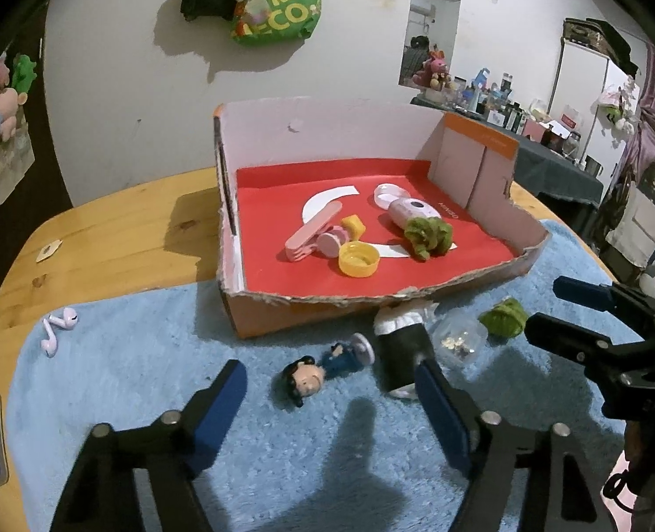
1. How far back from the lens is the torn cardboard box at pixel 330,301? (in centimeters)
13.2 cm
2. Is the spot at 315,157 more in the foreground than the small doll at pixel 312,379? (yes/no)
No
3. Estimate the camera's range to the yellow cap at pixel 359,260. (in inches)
8.1 in
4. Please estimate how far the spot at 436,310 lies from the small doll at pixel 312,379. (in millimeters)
108 mm
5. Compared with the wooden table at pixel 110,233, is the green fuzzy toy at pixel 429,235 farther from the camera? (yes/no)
No
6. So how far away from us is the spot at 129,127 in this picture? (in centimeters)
87.0 cm
